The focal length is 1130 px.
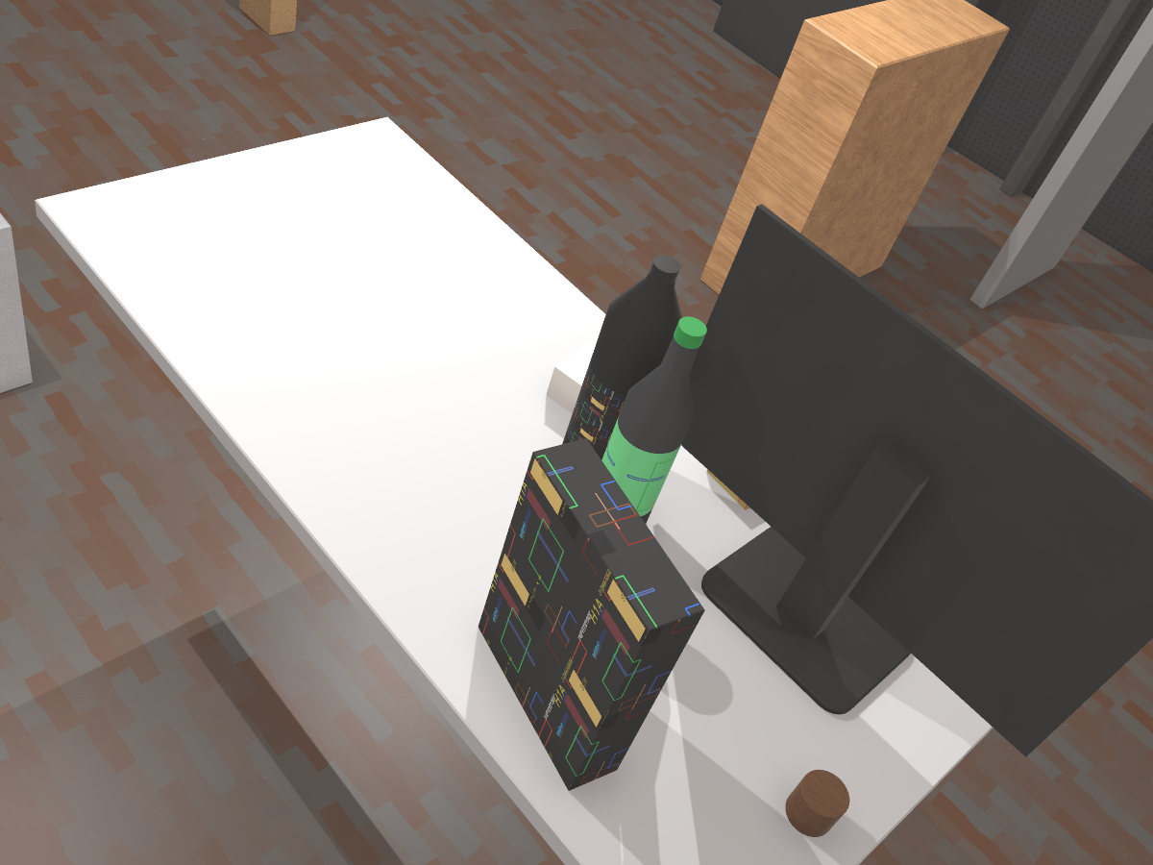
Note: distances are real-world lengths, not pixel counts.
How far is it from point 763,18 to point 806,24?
153.6cm

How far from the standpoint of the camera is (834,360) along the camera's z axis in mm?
1144

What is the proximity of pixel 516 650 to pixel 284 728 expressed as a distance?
0.924 metres

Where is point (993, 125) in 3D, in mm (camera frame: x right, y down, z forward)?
(1406, -1036, 3830)

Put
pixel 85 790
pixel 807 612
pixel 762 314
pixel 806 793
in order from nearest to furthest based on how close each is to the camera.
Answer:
pixel 806 793 → pixel 762 314 → pixel 807 612 → pixel 85 790

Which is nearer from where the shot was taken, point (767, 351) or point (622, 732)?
point (622, 732)

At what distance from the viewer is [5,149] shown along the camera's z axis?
274.8 centimetres

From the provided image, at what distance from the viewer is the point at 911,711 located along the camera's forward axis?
1.260 m

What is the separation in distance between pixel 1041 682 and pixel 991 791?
1.172 m

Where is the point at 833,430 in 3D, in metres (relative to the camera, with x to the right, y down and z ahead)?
(0.267, -0.002, 1.179)

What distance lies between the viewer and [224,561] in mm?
2094

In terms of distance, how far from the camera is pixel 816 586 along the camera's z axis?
1246 mm

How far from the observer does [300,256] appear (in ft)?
5.067

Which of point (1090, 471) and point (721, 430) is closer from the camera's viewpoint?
point (1090, 471)

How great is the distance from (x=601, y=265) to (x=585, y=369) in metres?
1.596

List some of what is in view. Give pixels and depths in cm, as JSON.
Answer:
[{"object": "cylinder", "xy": [817, 803], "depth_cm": 110.2}, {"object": "bottle", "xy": [655, 421], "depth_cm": 119.9}]

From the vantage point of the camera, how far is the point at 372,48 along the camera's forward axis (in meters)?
3.488

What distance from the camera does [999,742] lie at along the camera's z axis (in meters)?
2.234
